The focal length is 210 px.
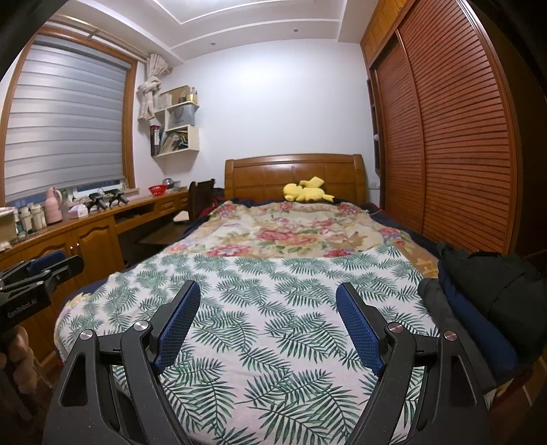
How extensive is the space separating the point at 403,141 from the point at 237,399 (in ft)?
5.433

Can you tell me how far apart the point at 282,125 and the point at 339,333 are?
2.118m

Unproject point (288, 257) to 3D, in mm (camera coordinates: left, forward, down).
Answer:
(-96, 922, 135)

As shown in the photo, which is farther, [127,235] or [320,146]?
[320,146]

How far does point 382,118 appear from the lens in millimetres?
1471

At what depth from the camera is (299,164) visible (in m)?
2.078

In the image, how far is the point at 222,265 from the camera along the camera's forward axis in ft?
2.838

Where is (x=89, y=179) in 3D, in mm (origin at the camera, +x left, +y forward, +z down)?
(1572, 1336, -417)

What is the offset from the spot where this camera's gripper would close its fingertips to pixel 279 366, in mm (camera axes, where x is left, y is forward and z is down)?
(-24, 221, 239)

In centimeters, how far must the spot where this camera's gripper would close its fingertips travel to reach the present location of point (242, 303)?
51.4

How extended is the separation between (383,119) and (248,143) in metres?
1.418

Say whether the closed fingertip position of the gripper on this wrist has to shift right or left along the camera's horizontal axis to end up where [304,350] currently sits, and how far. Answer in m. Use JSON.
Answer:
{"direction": "right", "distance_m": 0.081}

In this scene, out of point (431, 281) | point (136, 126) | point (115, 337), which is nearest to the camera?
point (115, 337)

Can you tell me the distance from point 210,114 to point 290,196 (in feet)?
4.503

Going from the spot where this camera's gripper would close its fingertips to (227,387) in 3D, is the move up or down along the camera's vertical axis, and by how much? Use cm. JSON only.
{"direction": "down", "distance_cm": 25.7}

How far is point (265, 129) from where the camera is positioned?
211.3cm

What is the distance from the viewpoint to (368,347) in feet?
0.239

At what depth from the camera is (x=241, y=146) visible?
219.6 cm

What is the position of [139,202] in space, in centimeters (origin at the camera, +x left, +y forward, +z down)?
(104.4, 149.2, -20.0)

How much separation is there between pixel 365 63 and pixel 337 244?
2210mm

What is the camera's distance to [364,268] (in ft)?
2.341

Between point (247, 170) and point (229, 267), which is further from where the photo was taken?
point (247, 170)

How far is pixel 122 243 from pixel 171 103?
1757 mm

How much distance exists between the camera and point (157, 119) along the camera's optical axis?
2.080m

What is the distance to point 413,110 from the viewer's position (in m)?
0.931

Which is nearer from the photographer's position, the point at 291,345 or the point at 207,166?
the point at 291,345

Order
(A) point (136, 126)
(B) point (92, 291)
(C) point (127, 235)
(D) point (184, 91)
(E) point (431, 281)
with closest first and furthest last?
(E) point (431, 281), (B) point (92, 291), (C) point (127, 235), (A) point (136, 126), (D) point (184, 91)
